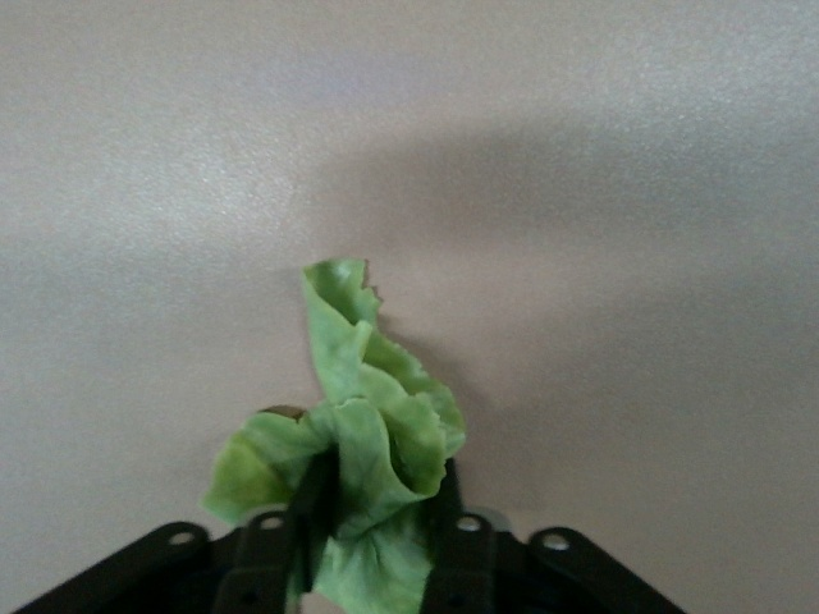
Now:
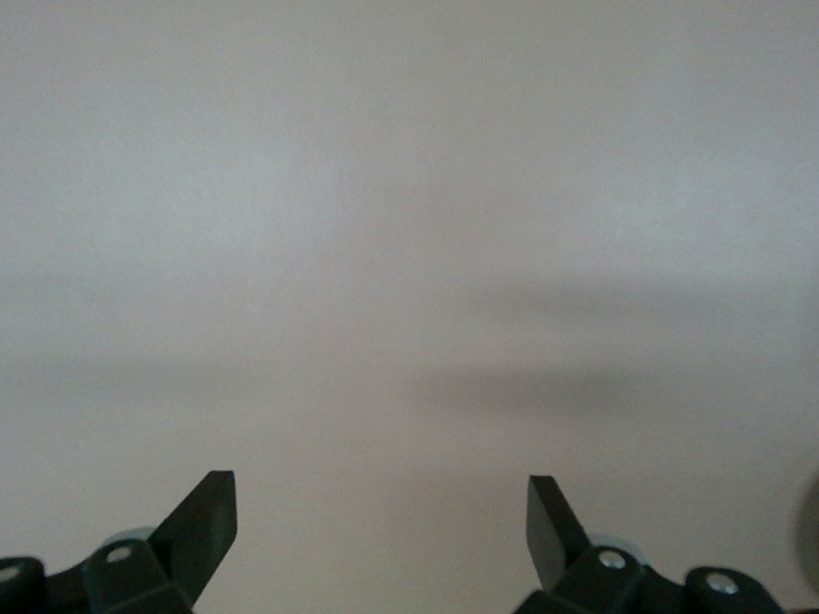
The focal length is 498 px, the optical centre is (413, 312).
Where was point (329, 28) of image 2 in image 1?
out of view
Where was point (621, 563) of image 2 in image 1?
on the gripper
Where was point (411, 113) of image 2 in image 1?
out of view
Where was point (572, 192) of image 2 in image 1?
out of view
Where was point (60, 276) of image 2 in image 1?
out of view
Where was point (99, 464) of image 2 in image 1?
out of view
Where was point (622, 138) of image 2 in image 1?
out of view
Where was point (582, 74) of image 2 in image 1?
out of view
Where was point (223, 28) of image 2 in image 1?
out of view
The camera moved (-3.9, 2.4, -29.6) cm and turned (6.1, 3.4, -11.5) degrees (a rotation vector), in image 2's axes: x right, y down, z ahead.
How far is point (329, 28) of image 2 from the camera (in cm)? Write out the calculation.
Match in image 1: out of view, so can't triangulate
Depth ≈ 40.4 cm
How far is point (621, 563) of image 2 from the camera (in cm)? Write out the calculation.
Match in image 1: it moves with the camera, so can't triangulate
Depth ≈ 10.2 cm
